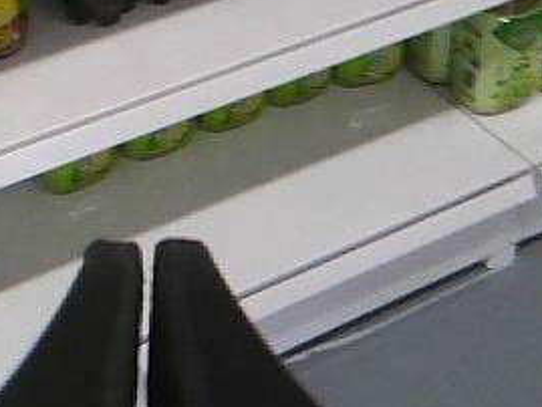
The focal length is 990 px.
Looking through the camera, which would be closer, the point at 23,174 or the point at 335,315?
the point at 23,174

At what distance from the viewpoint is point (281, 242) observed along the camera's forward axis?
3.750ft

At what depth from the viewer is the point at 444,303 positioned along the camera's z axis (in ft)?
4.25

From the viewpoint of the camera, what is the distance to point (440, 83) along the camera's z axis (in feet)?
4.37

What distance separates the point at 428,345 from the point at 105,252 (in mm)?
1161

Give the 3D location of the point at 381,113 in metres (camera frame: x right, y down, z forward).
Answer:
(0.142, -0.116, 1.305)

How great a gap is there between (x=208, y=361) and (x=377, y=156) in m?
1.17

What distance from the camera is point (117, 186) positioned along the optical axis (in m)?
1.20

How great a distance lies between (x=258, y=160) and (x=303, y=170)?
56 mm

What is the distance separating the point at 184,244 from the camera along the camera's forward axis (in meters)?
0.11

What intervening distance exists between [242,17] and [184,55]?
0.282ft

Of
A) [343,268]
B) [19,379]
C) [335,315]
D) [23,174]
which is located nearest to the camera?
[19,379]

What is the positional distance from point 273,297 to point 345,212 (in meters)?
0.14

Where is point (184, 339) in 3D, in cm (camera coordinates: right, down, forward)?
(-0.8, 1.2, 9.4)

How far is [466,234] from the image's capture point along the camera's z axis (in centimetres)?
127.8

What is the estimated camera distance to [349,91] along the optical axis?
133.6 cm

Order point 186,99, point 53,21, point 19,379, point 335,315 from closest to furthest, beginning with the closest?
point 19,379, point 186,99, point 53,21, point 335,315

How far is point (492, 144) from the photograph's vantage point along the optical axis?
1263 millimetres

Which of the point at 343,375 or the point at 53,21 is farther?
the point at 343,375

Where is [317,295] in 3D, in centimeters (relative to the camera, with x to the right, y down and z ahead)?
(5.1, 10.2, 117.4)

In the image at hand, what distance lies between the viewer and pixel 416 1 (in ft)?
3.39

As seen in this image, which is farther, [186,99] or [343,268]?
[343,268]

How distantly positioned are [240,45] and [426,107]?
40.9cm
